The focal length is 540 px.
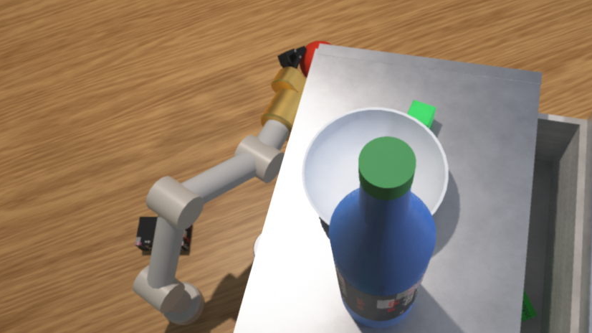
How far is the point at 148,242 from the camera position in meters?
1.093

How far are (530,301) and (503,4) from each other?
33.94 inches

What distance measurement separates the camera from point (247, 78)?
128.7cm

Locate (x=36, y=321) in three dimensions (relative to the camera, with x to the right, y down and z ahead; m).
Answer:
(-0.528, 0.315, 1.091)

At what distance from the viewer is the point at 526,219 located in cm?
56.3

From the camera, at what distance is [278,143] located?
0.920 meters

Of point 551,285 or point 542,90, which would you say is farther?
point 542,90

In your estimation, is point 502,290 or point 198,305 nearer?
point 502,290

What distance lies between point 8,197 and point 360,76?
94.0cm

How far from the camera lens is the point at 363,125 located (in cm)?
60.3

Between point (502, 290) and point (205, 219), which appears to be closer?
point (502, 290)

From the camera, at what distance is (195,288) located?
1.047 m

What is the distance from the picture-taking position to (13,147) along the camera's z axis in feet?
4.208

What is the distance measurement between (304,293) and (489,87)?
325 mm

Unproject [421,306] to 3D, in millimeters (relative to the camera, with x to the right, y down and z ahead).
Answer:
(125, 140, 538)

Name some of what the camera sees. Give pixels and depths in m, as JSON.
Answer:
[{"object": "bottle", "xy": [382, 236], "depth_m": 0.335}]

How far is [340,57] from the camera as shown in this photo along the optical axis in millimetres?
680

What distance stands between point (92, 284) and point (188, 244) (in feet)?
0.700
